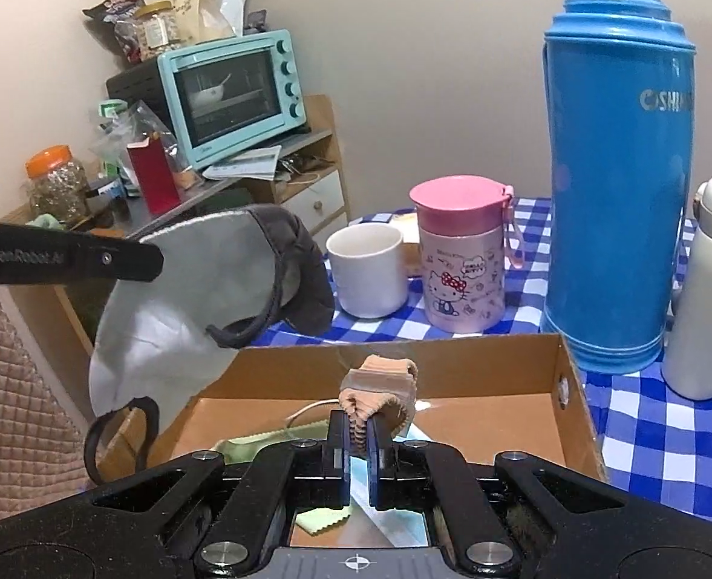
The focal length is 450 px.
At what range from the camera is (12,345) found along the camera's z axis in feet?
2.289

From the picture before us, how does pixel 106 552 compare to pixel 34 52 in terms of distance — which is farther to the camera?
pixel 34 52

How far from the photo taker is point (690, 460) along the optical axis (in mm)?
259

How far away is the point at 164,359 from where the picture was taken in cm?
21.8

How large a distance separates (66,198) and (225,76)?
480mm

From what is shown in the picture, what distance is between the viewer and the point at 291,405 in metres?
0.391

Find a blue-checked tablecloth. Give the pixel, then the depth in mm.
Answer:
(708,458), 254 mm

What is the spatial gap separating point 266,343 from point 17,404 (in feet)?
2.169

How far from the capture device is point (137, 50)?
0.900 m

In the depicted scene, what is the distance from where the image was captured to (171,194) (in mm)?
840

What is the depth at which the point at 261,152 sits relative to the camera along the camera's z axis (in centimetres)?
107.7

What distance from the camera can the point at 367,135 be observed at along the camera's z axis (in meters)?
1.220

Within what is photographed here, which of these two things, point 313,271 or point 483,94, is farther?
point 483,94

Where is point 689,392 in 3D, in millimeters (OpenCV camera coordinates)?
(289, 85, 305)

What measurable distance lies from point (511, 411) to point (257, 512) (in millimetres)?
320

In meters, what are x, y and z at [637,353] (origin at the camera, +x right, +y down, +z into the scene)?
(0.251, 0.053, 0.345)

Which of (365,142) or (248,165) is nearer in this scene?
(248,165)

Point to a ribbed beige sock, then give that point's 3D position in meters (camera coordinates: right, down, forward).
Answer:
(378, 386), at (0.008, 0.034, 0.155)

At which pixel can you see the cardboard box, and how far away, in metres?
[568, 380], 0.296 metres

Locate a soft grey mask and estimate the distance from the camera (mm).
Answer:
(189, 313), 218 mm

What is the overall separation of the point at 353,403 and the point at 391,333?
1.059 feet
